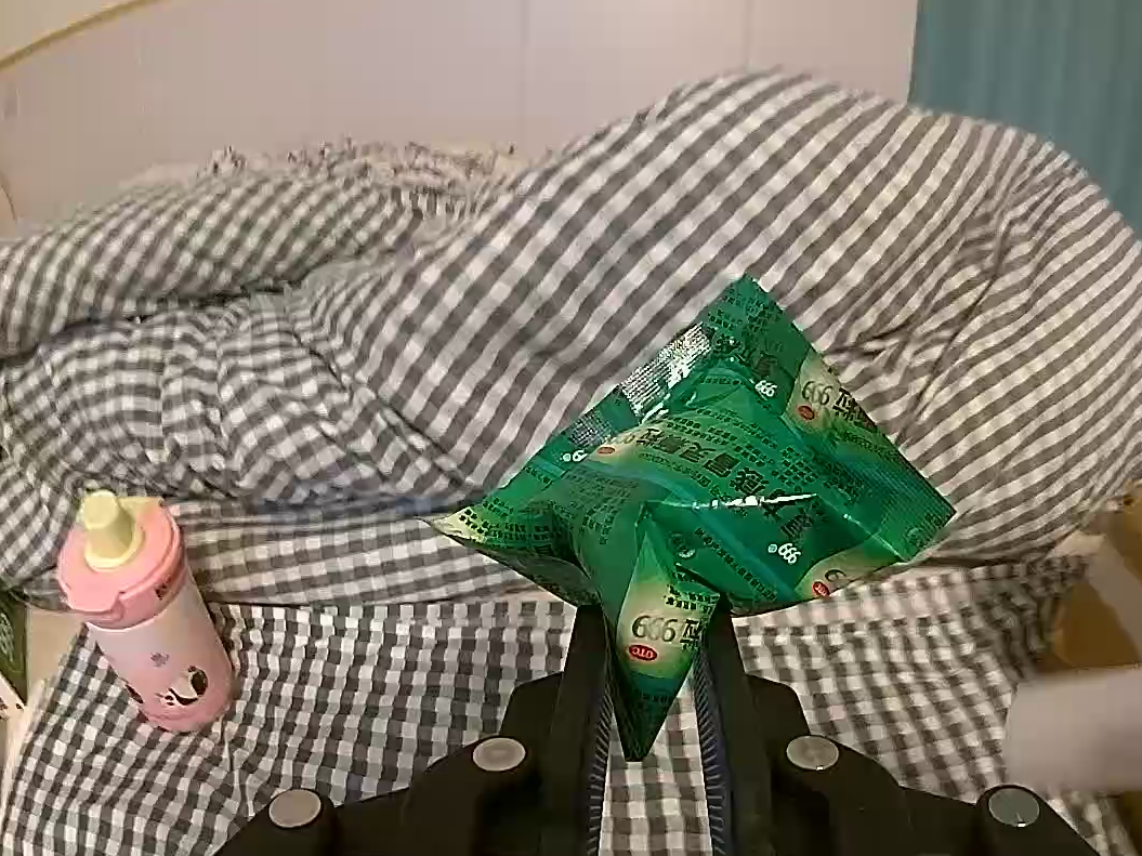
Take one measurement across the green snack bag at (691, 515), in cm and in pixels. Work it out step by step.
Real size ≈ 4.7 cm
Edges: (602, 400), (766, 611)
Size in the image = sqrt((766 - 602)^2 + (611 - 400)^2) = 267 px
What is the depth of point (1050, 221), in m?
0.457
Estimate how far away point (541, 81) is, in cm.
100.6
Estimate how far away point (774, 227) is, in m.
0.360
